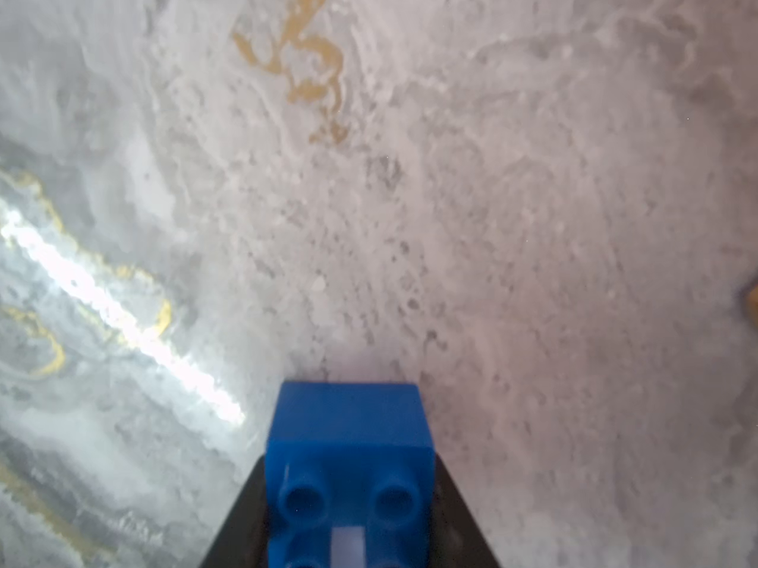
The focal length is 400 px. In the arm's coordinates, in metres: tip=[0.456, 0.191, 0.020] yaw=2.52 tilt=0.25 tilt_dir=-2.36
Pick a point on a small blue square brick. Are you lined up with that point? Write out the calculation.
Small blue square brick: at (348, 442)
Going straight down, the gripper lands at: (344, 476)
Gap right in the image ≈ -0.001 m
Gap up in the image ≈ 0.022 m
Image right, in the arm's axes = (cos(yaw), sin(yaw)) = (cos(2.52), sin(2.52)) = (-0.813, 0.582)
Image up, in the arm's axes = (-sin(yaw), cos(yaw)) = (-0.582, -0.813)
Move = gap right * image right + gap up * image up = -0.001 * (-0.813, 0.582) + 0.022 * (-0.582, -0.813) = (-0.012, -0.018) m
New position = tip + move = (0.456, 0.191) + (-0.012, -0.018) = (0.444, 0.173) m
Distance to move = sqrt((-0.012)^2 + (-0.018)^2) = 0.022 m
Lined up (within 0.02 m)? 0.022 >= 0.02, so no
